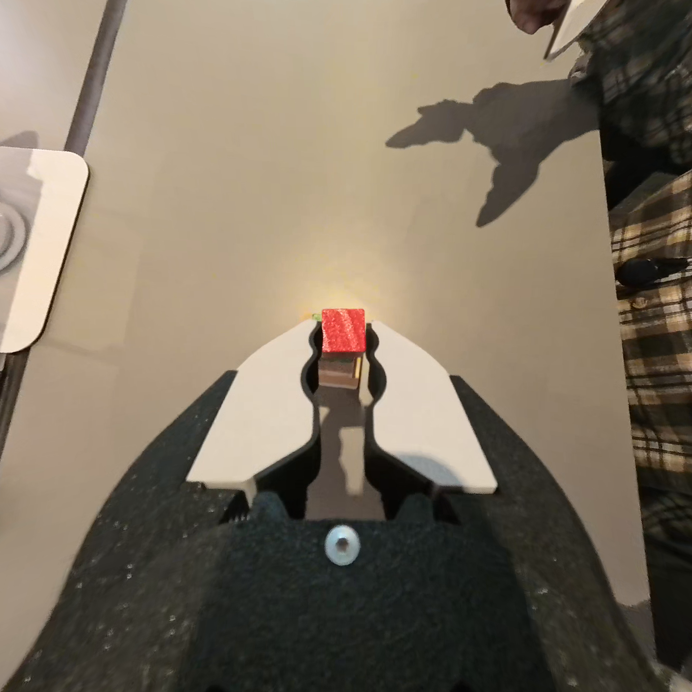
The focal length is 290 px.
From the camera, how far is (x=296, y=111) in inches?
13.24

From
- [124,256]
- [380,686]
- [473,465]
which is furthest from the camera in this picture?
[124,256]

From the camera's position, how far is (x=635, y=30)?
26.5 centimetres

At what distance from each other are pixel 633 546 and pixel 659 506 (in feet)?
0.364

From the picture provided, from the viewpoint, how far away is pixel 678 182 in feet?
1.090

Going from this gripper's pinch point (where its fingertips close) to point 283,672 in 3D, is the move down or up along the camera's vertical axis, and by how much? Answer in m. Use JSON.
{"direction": "down", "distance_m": 0.052}

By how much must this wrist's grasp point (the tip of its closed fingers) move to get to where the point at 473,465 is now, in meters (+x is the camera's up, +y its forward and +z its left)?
(-0.038, -0.076, -0.030)

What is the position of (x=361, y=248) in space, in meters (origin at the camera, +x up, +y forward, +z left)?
(0.103, 0.305, -0.016)

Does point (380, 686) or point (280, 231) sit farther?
point (280, 231)

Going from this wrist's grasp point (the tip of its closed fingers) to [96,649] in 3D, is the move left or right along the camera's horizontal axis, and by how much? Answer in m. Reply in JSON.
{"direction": "left", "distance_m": 0.032}

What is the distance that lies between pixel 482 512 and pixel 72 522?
14.03 inches

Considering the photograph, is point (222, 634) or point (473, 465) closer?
point (222, 634)

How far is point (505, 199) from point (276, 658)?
1.267 ft

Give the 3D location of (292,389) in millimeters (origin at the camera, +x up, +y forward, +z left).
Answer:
(-13, 87, 16)

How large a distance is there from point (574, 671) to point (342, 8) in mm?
569

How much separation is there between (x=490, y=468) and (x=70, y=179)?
46.5 centimetres

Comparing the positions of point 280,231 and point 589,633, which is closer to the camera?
point 589,633

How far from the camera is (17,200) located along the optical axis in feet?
1.024

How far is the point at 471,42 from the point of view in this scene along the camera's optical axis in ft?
1.158

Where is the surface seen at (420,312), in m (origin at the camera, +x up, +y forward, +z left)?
(0.034, 0.292, -0.074)

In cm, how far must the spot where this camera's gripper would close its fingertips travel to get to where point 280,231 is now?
21.1

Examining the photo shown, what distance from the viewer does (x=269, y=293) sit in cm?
29.6

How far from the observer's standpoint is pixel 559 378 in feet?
0.916

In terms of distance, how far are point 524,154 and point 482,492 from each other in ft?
1.306

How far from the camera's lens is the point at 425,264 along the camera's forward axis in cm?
30.1

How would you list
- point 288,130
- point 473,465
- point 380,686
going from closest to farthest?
point 380,686 < point 473,465 < point 288,130

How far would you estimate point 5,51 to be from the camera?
1.158 feet
